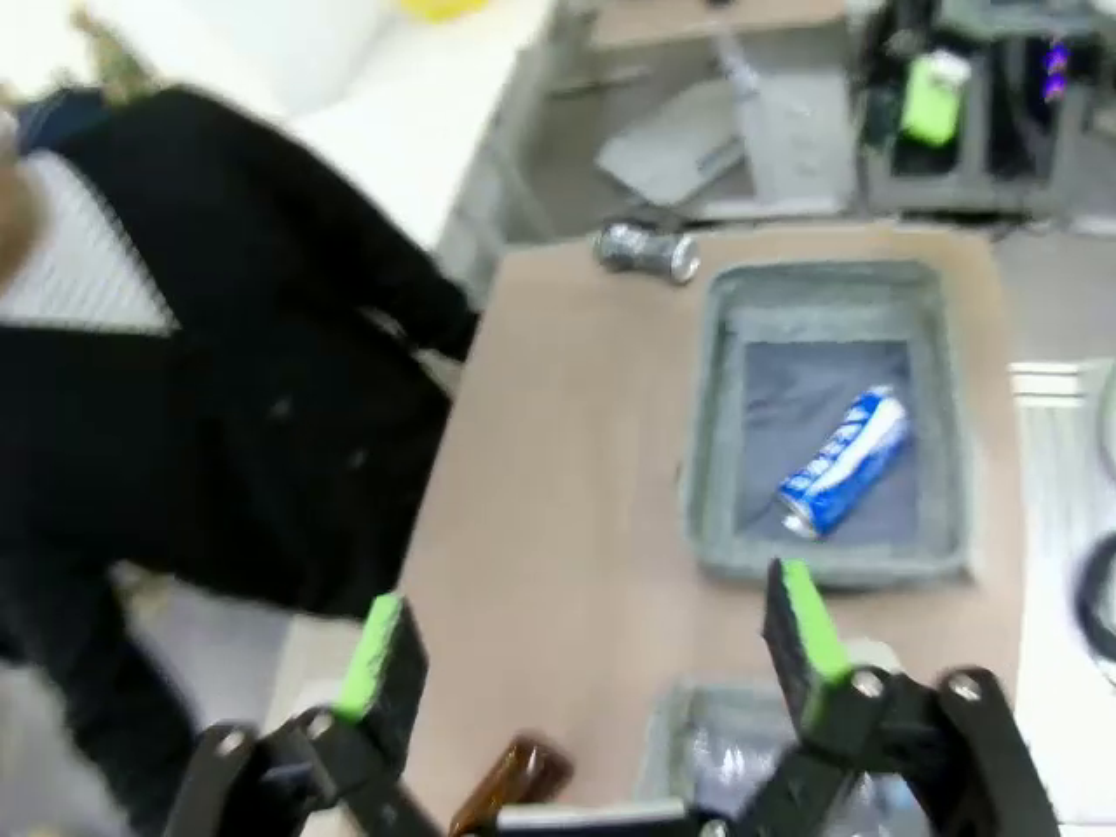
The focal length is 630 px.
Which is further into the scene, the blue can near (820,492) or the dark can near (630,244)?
The dark can
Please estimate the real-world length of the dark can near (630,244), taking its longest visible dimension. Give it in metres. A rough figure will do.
Approx. 0.12 metres
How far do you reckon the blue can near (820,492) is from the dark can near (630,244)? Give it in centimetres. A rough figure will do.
Approx. 35 centimetres
